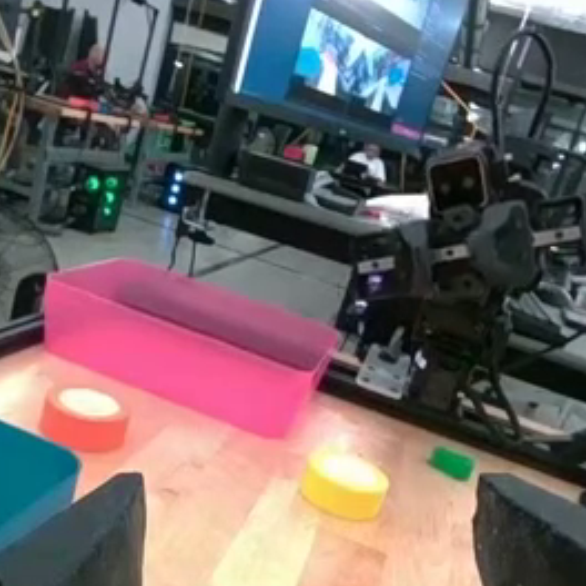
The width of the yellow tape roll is 6.0 cm.
